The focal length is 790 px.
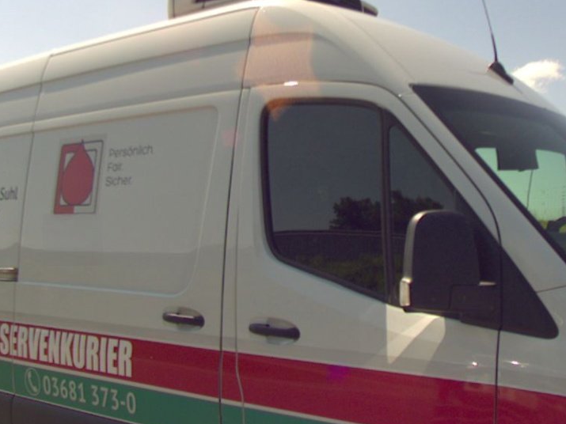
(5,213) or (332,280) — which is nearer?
(5,213)

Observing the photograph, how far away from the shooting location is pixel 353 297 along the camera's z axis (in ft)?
12.8

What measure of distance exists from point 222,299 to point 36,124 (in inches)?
65.1

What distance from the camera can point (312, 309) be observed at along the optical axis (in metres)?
3.60

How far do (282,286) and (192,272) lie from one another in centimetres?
45

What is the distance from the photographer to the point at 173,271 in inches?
150

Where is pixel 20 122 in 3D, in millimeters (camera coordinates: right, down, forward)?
(-1474, -485, 4420)

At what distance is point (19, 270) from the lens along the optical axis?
441 centimetres

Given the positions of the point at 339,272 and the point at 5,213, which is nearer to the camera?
the point at 5,213

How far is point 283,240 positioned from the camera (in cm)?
514

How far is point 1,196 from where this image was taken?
13.6 feet

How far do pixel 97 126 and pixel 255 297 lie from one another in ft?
5.52

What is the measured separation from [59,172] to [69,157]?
5.0 inches

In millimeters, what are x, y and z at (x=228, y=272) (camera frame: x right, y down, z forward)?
(-272, 292, 3886)

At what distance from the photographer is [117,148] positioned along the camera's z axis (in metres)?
4.55

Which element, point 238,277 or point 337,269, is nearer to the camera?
point 238,277

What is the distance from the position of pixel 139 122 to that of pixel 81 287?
1.06 metres

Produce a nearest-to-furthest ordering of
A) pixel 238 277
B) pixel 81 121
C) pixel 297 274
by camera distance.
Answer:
pixel 238 277 → pixel 297 274 → pixel 81 121

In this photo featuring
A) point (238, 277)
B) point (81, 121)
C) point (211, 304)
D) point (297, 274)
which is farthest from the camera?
point (81, 121)

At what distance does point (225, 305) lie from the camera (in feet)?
11.4

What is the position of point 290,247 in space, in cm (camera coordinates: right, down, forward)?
(5, 23, 517)

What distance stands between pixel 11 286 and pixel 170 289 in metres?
0.90

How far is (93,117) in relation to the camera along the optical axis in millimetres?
4696
